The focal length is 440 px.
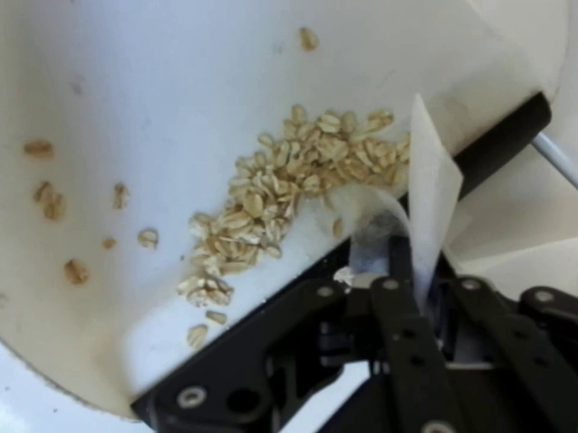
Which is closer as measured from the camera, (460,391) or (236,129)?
(460,391)

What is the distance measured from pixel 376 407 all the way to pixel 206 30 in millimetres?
141

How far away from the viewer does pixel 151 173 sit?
0.527ft

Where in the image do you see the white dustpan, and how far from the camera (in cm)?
[177,77], 16.3 cm

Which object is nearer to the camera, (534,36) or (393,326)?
(393,326)

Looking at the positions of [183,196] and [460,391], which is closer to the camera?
[460,391]

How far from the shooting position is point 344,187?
0.529 feet

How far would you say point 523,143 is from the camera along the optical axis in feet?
0.571

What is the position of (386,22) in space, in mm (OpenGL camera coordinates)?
(38, 76, -171)

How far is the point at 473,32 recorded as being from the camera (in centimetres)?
17.3

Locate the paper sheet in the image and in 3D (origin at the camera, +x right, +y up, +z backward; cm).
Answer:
(434, 180), at (5.1, 1.3, -15.2)

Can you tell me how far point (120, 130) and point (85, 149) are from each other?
1.3 centimetres

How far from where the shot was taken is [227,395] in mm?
86

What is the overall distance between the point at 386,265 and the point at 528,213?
0.077m

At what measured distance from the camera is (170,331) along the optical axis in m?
0.154

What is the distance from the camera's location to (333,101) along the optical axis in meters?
0.167

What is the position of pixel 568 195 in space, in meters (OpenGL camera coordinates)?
(0.123, 0.009, -0.185)

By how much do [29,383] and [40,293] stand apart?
3.8 cm

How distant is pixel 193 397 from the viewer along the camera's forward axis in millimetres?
86
